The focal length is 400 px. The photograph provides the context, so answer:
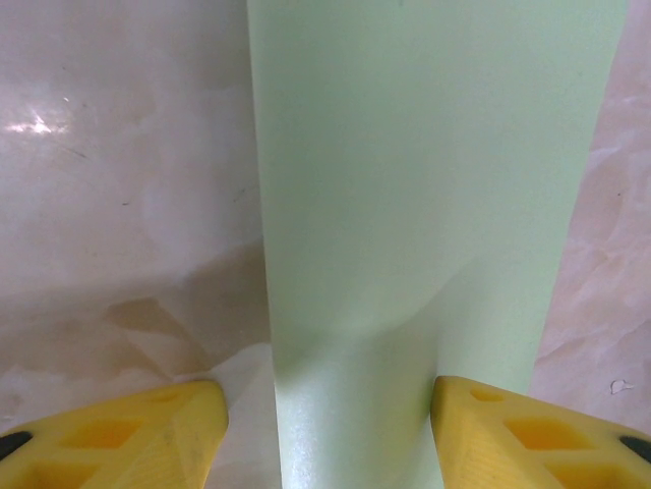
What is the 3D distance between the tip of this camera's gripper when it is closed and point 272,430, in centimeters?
1.8

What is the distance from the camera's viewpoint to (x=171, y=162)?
69 millimetres

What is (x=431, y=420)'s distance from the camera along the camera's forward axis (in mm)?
95

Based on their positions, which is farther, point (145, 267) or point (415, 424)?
point (415, 424)

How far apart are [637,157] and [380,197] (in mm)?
84

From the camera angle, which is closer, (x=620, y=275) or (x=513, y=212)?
(x=513, y=212)

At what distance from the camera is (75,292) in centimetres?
7.1

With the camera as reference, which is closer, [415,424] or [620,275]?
[415,424]

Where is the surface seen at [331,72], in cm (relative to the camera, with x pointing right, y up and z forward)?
(0.2, 2.9, 6.7)

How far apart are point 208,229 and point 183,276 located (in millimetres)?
10

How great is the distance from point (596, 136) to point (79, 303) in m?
0.124

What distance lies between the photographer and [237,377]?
90 millimetres

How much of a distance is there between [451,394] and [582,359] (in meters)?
0.086

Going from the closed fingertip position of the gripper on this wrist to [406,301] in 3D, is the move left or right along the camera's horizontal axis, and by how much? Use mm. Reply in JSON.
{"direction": "right", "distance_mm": 18}

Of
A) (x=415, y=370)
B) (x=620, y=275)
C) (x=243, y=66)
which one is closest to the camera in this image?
(x=243, y=66)

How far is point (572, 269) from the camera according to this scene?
11.8cm

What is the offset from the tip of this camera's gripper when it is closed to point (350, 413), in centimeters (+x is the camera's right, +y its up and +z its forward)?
(0.6, -0.3, -0.5)

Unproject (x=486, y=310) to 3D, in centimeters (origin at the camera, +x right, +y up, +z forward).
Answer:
(4.4, -1.6, 10.4)

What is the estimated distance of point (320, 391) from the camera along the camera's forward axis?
8.7cm

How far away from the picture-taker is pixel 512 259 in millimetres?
102

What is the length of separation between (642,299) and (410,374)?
10.2 centimetres

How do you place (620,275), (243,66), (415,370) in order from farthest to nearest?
1. (620,275)
2. (415,370)
3. (243,66)

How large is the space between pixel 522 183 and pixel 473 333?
0.039m

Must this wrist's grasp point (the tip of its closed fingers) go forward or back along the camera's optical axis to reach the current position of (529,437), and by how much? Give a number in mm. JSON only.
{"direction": "back", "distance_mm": 21}

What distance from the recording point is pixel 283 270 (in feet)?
0.258

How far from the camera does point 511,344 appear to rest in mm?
116

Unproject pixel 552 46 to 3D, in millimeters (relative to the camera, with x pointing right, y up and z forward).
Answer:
(50, 43, 84)
